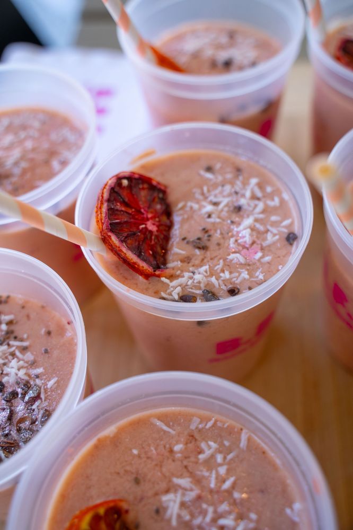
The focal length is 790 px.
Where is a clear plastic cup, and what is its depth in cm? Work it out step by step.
Position in the image: (219, 319)
Opposite edges: (200, 124), (202, 370)
Span in the image = sqrt((202 - 200)**2 + (370 - 124)**2) = 246 px
Real span ~ 11.0 cm
Depth = focal length * real span / span in the image = 790 * 11.0 / 246 = 35.3 cm
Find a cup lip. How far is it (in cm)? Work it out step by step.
Position in the image: (217, 304)
Opposite edges: (83, 251), (312, 223)
Span in the image = sqrt((312 - 83)**2 + (251 - 223)**2) = 231 px
Real span ~ 9.6 cm
Depth = focal length * real span / span in the image = 790 * 9.6 / 231 = 32.8 cm
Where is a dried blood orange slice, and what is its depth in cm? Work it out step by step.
Position in the image: (135, 222)
Opposite edges: (122, 172), (150, 276)
Span in the image = sqrt((150 - 122)**2 + (276 - 172)**2) = 108 px
Real span ~ 4.7 cm
Depth = focal length * real span / span in the image = 790 * 4.7 / 108 = 34.4 cm
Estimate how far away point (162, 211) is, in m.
0.356
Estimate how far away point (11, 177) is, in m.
0.394
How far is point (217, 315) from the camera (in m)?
0.324
